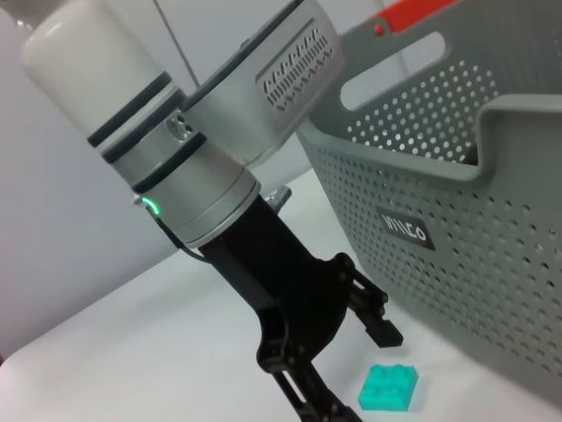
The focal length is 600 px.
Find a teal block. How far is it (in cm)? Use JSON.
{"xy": [387, 387], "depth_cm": 38.2}
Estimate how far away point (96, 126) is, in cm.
31.7
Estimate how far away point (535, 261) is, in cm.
26.3
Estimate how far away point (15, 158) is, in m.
0.699
